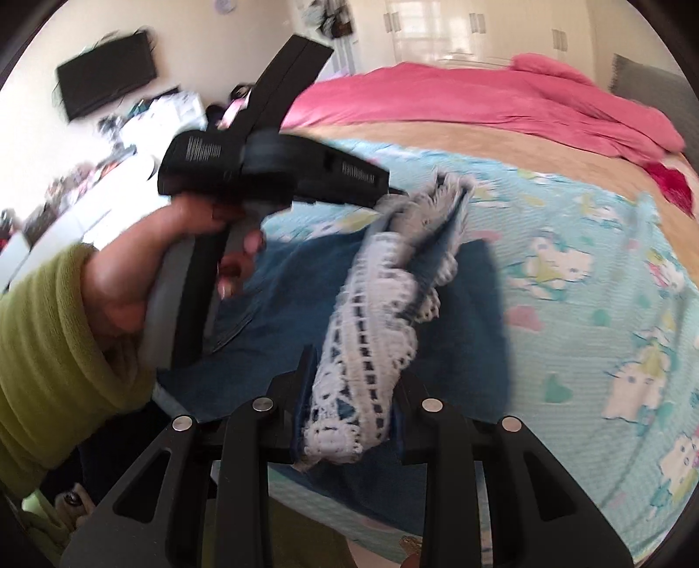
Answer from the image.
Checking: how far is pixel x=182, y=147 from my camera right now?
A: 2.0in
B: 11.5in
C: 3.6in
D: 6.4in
C: 3.6in
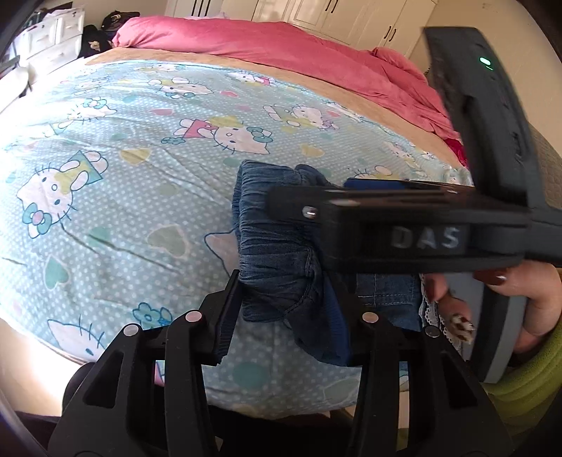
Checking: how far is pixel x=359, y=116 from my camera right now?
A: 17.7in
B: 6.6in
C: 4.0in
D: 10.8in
A: 17.7in
